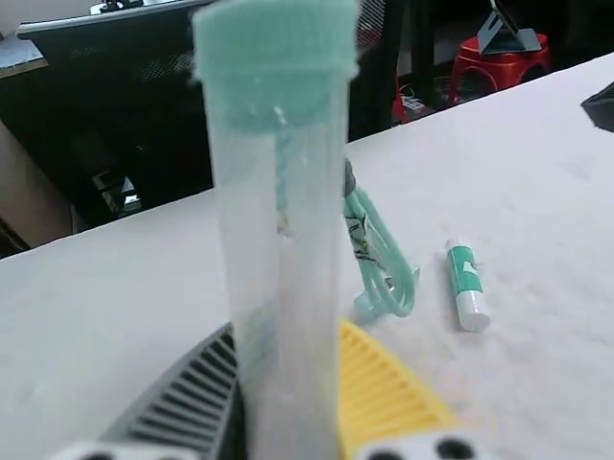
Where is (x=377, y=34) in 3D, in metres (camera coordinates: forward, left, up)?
(0.638, -0.102, 0.285)

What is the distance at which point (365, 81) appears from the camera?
69.7 cm

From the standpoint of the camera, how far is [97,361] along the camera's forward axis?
355 millimetres

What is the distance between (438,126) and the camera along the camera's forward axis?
561mm

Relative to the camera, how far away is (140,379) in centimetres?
33.4

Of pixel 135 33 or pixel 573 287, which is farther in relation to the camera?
pixel 135 33

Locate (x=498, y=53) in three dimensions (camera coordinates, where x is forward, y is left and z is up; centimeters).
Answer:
(126.2, -55.2, 51.2)

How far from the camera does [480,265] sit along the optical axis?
0.364 m

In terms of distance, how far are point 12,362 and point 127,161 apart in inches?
13.62

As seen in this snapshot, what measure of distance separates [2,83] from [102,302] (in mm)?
1226

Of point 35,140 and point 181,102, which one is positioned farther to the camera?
point 35,140

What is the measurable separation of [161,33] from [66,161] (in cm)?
118.2

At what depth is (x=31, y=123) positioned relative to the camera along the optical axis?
1367mm

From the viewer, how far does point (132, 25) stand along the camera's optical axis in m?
0.473

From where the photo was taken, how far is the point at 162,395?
5.05 inches

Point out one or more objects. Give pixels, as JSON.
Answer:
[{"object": "pouch", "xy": [378, 257]}]

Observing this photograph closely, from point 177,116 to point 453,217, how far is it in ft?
1.298
